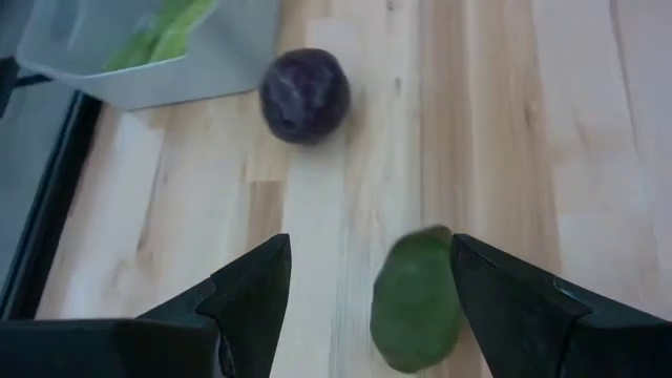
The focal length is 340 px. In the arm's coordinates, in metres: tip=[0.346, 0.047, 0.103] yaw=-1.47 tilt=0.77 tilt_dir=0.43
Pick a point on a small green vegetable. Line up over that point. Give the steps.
Small green vegetable: at (417, 299)
Where the gripper would land: (401, 277)
Offset right in the image ≈ 0.007 m
Offset up in the image ≈ -0.011 m
Image right, in the arm's axes = (cos(yaw), sin(yaw)) = (cos(-1.47), sin(-1.47)) = (0.101, -0.995)
Image up, in the arm's axes = (-sin(yaw), cos(yaw)) = (0.995, 0.101)
Move = offset right × image right + offset up × image up = 0.007 × (0.101, -0.995) + (-0.011) × (0.995, 0.101) = (-0.010, -0.008) m
Target = tip + move = (0.346, 0.047) + (-0.010, -0.008) = (0.336, 0.039) m
Length of the move = √((-0.010)² + (-0.008)²) = 0.013 m
Lined up before the move (within 0.02 m)? 0.013 < 0.02, so yes
